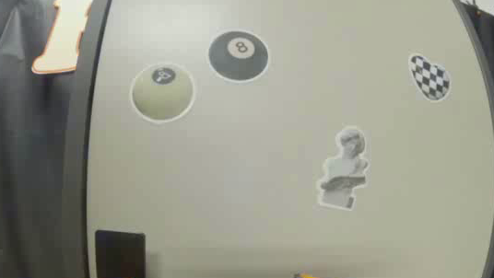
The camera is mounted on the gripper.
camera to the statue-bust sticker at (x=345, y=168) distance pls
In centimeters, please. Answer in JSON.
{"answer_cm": 17.6}
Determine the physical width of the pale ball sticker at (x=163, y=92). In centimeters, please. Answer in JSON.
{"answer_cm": 3.8}
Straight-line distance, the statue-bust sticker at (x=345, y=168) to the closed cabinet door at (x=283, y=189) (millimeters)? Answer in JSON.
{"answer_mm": 43}
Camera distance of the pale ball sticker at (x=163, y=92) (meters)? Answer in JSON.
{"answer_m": 0.175}
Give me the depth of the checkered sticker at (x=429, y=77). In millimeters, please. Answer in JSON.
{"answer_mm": 188}
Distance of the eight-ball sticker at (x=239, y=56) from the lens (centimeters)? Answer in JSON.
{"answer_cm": 18.0}
